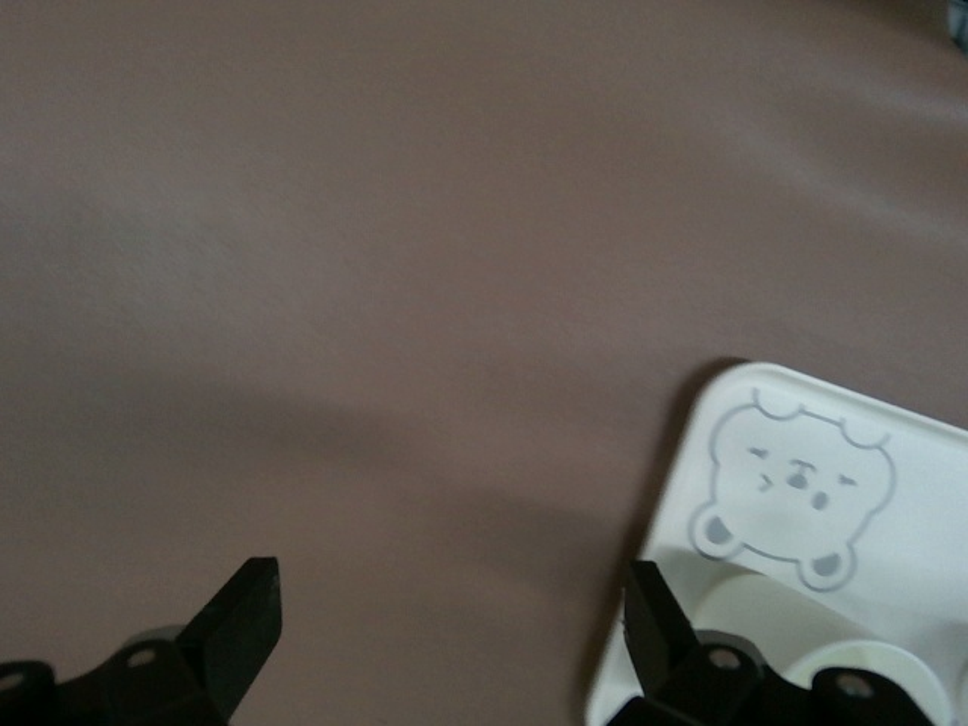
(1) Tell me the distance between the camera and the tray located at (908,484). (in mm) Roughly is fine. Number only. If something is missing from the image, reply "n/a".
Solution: 303
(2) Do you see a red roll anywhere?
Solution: No
